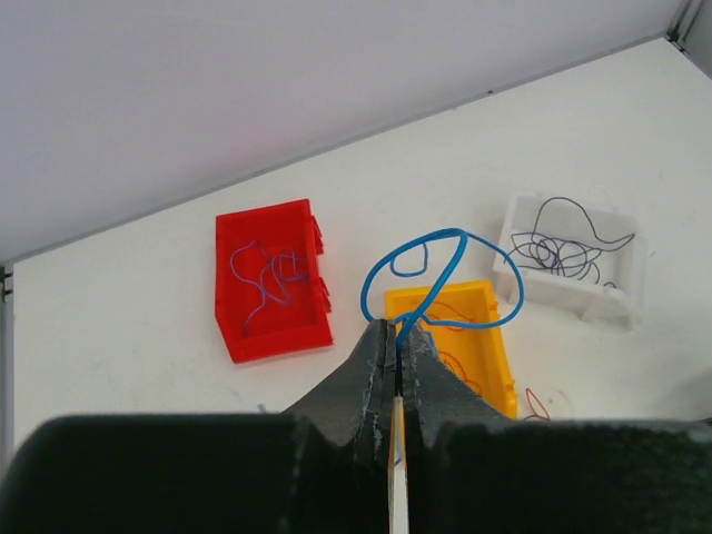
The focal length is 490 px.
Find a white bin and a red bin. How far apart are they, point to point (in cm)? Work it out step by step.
White bin: pixel (561, 298), depth: about 57.2 cm
Red bin: pixel (261, 215), depth: about 60.9 cm
Gap across the image: about 38.0 cm
Depth gap = 60.9 - 57.2 = 3.7 cm
Straight-line distance = sqrt(gap across the image^2 + depth gap^2) = sqrt(38.0^2 + 3.7^2) = 38.2 cm
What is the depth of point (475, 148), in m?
0.74
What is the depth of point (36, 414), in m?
0.58
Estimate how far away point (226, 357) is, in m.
0.60
